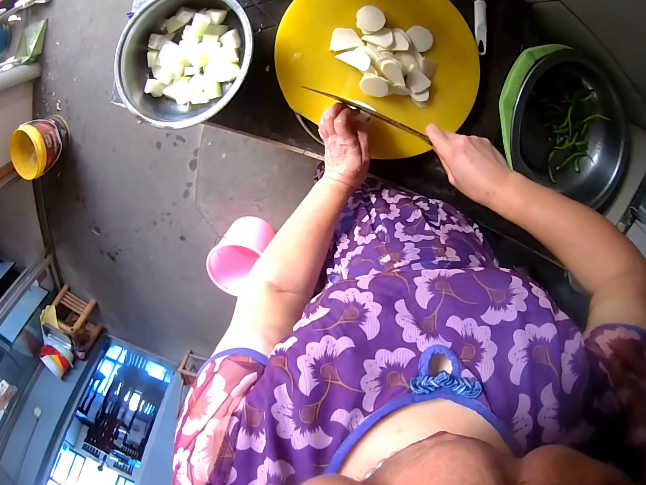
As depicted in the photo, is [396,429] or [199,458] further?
[396,429]

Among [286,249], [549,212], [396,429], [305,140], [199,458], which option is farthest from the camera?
[305,140]

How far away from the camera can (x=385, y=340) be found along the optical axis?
0.224 meters

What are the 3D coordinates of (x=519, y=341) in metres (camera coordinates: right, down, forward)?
(0.141, 0.069, 0.181)

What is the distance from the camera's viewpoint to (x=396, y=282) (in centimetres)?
25.3

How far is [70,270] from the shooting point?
1.968 m

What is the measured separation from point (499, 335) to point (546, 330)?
0.040 meters

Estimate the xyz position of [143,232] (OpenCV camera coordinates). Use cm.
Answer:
(-108.1, -6.6, 164.3)

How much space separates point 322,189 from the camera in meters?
0.461

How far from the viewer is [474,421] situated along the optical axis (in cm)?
17.1

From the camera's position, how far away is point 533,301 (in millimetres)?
200

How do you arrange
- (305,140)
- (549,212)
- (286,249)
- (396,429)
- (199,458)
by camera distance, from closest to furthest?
(199,458) → (396,429) → (549,212) → (286,249) → (305,140)

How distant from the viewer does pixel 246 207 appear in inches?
56.81

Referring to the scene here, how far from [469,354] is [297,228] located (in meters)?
0.287

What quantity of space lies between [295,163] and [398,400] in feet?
3.775

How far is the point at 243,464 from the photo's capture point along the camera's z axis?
0.165m

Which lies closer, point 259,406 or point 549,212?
point 259,406

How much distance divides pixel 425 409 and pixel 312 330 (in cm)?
10.5

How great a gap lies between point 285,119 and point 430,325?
1.365ft

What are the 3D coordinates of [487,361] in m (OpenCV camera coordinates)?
(0.117, 0.083, 0.184)

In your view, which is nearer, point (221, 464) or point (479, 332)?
point (221, 464)

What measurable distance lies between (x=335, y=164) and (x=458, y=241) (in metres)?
0.218

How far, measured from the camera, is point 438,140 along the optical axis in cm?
34.9
